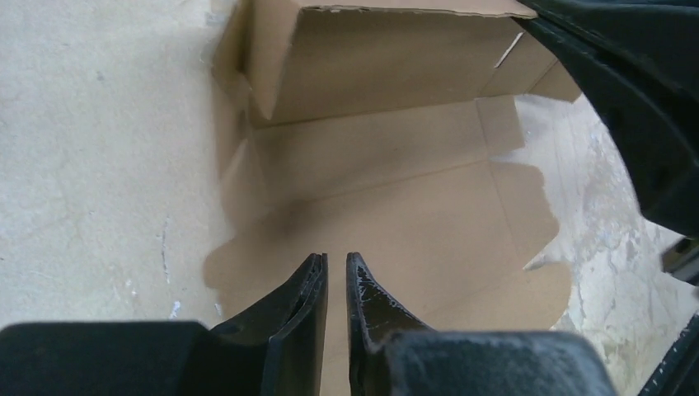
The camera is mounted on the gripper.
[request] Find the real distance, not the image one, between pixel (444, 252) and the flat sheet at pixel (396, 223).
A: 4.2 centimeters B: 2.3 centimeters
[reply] A
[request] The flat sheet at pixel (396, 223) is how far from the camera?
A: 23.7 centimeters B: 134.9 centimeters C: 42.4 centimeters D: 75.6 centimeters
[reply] A
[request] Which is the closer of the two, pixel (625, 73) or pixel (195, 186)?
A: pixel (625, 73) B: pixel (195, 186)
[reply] A
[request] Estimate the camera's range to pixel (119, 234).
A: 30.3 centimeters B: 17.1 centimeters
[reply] B
